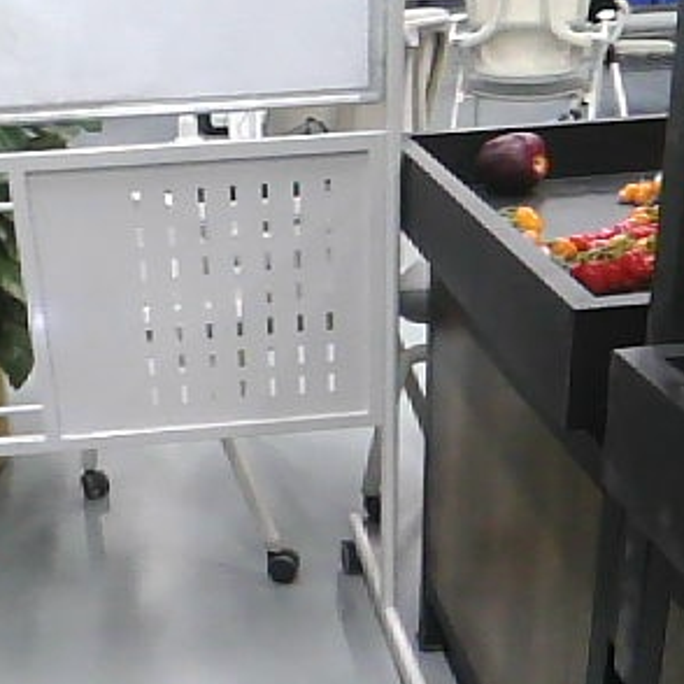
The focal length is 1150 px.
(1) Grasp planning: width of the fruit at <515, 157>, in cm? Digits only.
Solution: 9.2
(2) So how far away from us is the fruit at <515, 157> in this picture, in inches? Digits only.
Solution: 56.7
